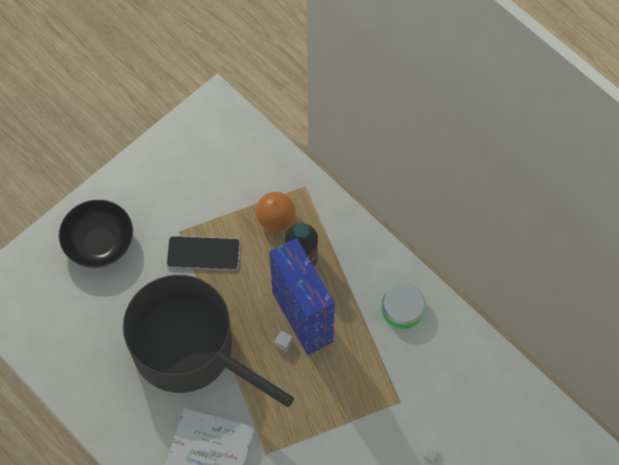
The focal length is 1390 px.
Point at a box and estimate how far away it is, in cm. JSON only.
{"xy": [302, 296], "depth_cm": 251.7}
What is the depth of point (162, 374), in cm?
255.9
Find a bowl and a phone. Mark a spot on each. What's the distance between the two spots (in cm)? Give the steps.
Bowl: at (96, 233), depth ≈ 279.4 cm
Phone: at (203, 253), depth ≈ 277.0 cm
Offset in the image plane ≈ 22.0 cm
Depth offset = 279.4 − 277.0 = 2.4 cm
Distance = √(offset in the image plane² + depth offset²) = √(22.0² + 2.4²) = 22.1 cm
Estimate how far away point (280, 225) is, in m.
2.75
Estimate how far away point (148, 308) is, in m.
2.71
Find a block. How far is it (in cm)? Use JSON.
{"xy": [283, 341], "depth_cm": 267.5}
